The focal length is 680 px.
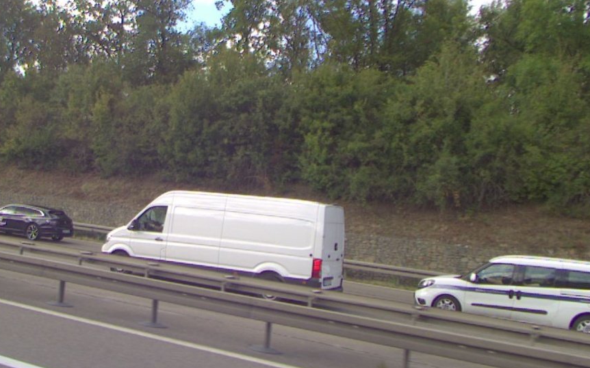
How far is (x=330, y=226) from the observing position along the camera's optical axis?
53.5 ft

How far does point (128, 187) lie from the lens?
111 feet

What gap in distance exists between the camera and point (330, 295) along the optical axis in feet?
45.9

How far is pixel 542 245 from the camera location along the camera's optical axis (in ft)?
86.4

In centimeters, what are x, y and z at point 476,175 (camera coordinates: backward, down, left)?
(-2822, -26, -682)

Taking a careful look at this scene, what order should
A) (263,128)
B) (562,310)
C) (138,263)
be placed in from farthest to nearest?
(263,128) > (562,310) > (138,263)

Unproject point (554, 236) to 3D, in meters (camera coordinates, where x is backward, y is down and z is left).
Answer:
(-26.76, 1.90, -9.12)

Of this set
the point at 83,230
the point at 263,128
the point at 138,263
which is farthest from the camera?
the point at 263,128

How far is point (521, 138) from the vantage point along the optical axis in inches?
1129

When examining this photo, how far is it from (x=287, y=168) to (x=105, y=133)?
10563 millimetres

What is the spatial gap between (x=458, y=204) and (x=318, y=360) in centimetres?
2032

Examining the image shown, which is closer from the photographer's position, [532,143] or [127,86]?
[532,143]

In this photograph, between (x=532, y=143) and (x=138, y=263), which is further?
(x=532, y=143)

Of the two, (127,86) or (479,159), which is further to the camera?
(127,86)

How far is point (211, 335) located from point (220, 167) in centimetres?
2244

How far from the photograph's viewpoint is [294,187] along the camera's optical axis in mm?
31888

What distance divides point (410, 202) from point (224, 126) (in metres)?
9.70

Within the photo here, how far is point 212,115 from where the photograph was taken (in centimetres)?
3597

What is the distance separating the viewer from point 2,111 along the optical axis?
40569 millimetres

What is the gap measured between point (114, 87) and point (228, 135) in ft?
32.9

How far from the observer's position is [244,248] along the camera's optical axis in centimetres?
1689

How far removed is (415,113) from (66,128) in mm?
18656

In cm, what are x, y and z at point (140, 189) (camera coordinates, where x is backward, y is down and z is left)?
(-3341, 22, 776)
